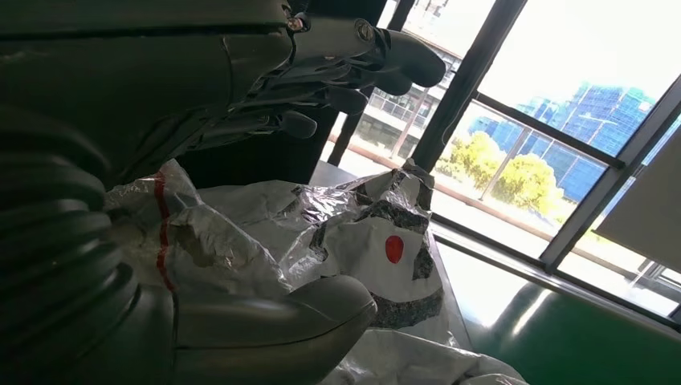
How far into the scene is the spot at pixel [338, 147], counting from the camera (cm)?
215
